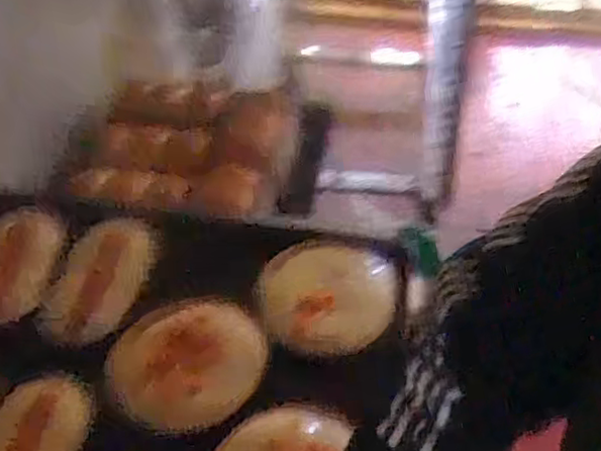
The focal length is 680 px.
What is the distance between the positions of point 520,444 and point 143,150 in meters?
0.871

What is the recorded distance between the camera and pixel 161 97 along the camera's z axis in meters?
1.136

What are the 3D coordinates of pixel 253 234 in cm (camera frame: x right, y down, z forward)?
(-4.9, 1.2, 76.8)

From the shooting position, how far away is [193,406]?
65.2 cm

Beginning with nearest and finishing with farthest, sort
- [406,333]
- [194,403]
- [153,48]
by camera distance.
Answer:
[194,403]
[406,333]
[153,48]

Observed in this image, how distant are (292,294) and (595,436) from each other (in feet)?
1.296

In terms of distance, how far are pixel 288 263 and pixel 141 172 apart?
1.635 feet

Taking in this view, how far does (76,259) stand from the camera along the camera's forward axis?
76.5 centimetres

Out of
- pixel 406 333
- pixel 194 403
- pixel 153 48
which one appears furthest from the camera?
pixel 153 48

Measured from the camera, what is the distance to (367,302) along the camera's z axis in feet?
2.406

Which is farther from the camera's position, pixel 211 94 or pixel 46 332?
pixel 211 94

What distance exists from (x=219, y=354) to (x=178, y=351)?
1.62 inches

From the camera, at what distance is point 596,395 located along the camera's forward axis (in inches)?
15.47

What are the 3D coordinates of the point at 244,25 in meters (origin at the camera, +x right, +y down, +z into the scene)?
(-0.080, -0.308, 1.115)

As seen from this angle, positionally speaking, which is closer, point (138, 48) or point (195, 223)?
point (195, 223)

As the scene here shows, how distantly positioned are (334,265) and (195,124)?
1.725 ft

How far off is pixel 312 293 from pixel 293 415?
151mm

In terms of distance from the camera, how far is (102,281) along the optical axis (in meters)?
0.755

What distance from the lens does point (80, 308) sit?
75.3 cm

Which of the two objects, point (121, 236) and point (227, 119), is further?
point (227, 119)

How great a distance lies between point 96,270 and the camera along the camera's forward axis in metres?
0.759

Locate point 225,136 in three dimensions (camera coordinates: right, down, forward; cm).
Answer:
(-11.9, -14.5, 118.4)

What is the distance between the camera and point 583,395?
0.395m
